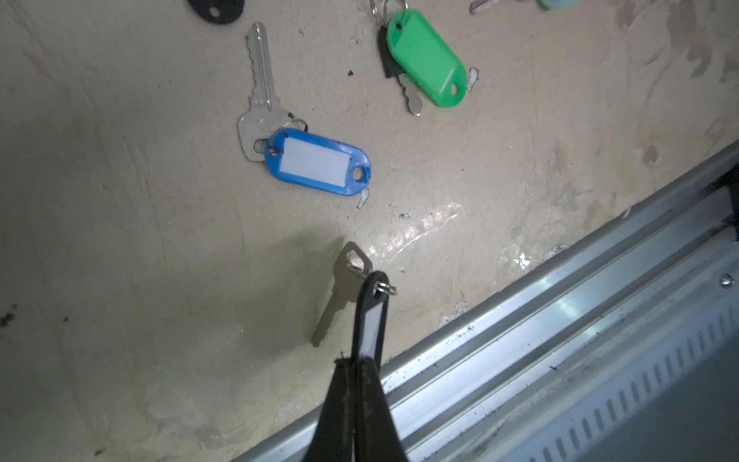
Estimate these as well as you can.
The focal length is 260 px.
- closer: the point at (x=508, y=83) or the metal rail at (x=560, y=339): the point at (x=508, y=83)
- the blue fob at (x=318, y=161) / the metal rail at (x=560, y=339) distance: 17.8 centimetres
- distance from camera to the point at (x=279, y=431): 12.8 centimetres
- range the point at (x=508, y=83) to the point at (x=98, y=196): 19.0 centimetres
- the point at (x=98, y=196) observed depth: 10.0 centimetres
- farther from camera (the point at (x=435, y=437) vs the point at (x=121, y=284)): the point at (x=435, y=437)
